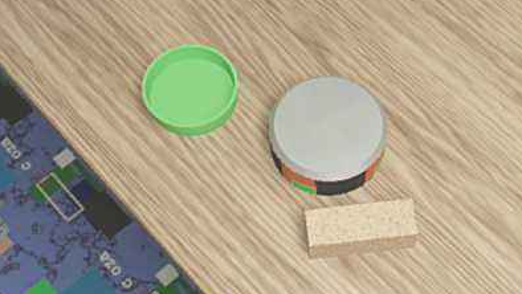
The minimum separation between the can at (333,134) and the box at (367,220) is 18 millimeters.
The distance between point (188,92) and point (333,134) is 126 millimeters.
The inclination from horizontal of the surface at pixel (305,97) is 0°.
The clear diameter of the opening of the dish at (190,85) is 67 millimeters.
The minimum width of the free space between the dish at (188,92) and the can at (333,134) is 33 millimeters.
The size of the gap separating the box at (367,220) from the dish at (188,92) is 101 millimeters.
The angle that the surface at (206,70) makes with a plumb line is 90°.
